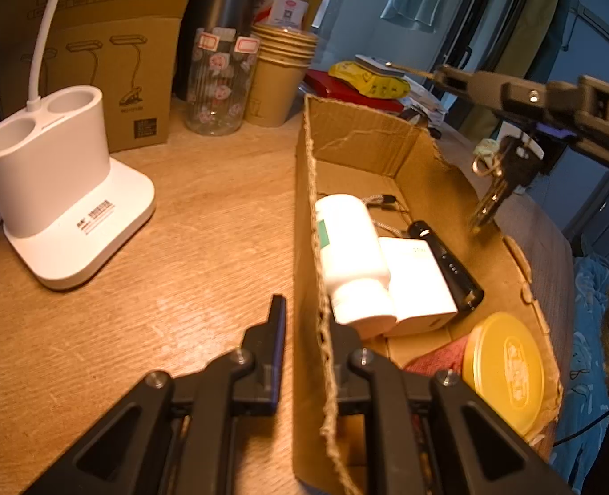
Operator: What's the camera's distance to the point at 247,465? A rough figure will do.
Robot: 9 cm.
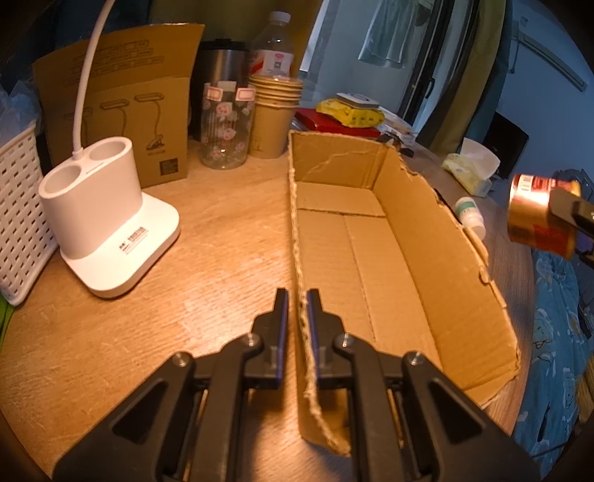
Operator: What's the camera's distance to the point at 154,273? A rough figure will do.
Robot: 15 cm.
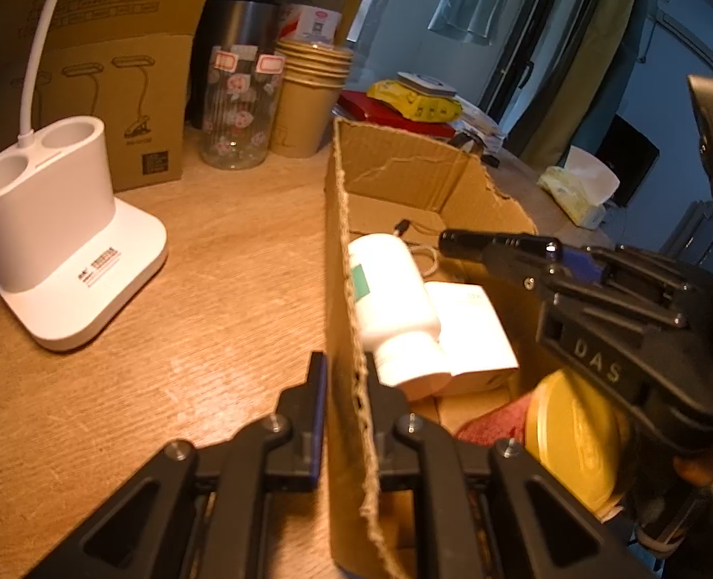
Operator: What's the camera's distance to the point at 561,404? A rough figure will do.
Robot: 9 cm.
